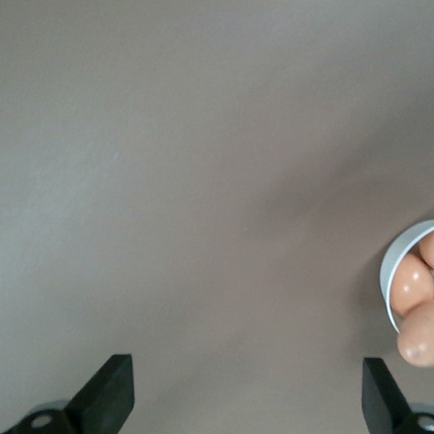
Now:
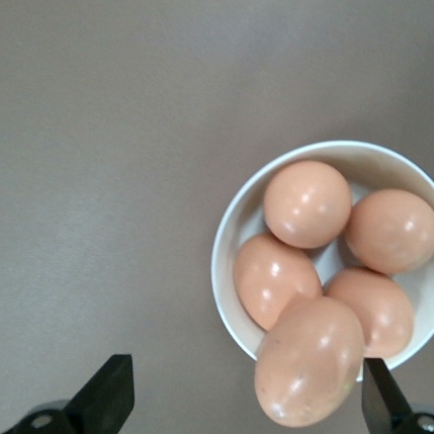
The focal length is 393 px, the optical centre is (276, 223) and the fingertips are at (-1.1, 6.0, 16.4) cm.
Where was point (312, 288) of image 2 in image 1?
[431, 294]
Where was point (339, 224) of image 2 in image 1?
out of view
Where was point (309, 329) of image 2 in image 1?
out of view
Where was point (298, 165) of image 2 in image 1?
out of view
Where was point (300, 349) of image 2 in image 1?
[431, 327]
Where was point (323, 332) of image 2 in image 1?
out of view
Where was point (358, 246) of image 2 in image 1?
out of view
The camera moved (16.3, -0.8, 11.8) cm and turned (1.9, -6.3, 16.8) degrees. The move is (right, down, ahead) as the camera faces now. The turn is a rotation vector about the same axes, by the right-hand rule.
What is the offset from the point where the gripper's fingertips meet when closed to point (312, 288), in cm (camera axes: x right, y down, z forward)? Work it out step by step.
Match in image 1: (431, 294)
Lens distortion: small
With the camera's turn undone = (431, 294) rotated by (-1.9, 6.3, -16.8) degrees = (501, 254)
Parallax in x = 501 - 312 = 189 px
Pixels from centre = 501 - 276 = 225 px
Depth = (focal length * move right - pixels from centre * move ahead) / parallax = (393 * 16.3 - 225 * 11.8) / 189 = (6405.9 - 2655) / 189 = 3750.9 / 189 = 19.8 cm
Right of the camera = (x - centre x) * depth / focal length = (312 - 276) * 19.8 / 393 = 1.8 cm
Down from the camera = (y - centre y) * depth / focal length = (288 - 223) * 19.8 / 393 = 3.3 cm
Offset = (right, down, depth) - fingertips = (1.8, 3.3, 19.8) - (-1.1, 6.0, 16.4) = (2.9, -2.7, 3.4) cm
Would closing now pinch that exact spot? no
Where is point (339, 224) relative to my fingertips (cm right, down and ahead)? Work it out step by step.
Match in image 1: out of view, so can't triangulate
Depth by eye ≈ 18.0 cm
Right of the camera = (x - centre x) * depth / focal length = (339 - 276) * 18.0 / 393 = 2.9 cm
Down from the camera = (y - centre y) * depth / focal length = (224 - 223) * 18.0 / 393 = 0.0 cm
Offset = (right, down, depth) - fingertips = (2.9, 0.0, 18.0) - (-1.1, 6.0, 16.4) = (4.0, -6.0, 1.6) cm
Would closing now pinch that exact spot? no
